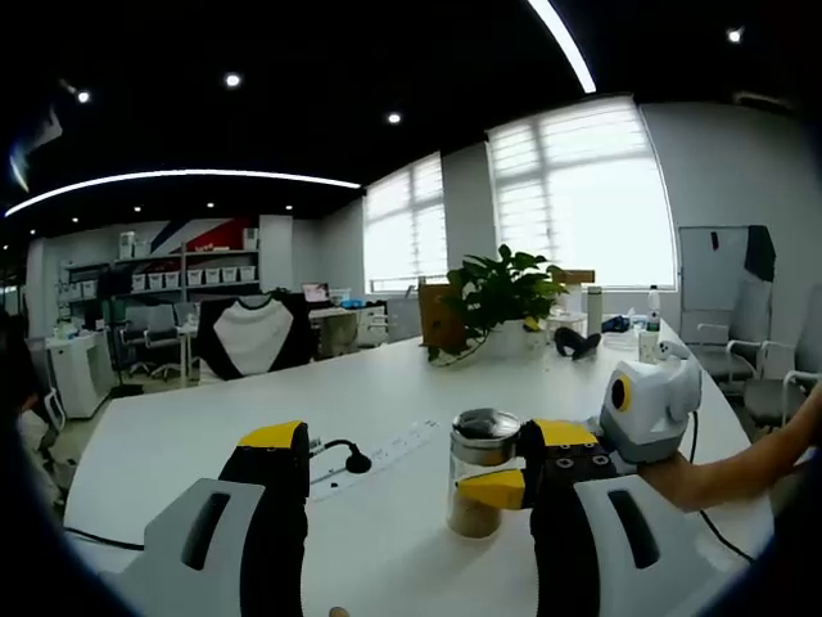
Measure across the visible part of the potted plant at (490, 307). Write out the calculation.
Physical span ≈ 33.2 cm
Edge pixels: (445, 296), (540, 319)
Span in the image = sqrt((540 - 445)^2 + (319 - 296)^2) = 98 px
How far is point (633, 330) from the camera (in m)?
0.98
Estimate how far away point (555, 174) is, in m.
2.06
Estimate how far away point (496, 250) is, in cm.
257.9
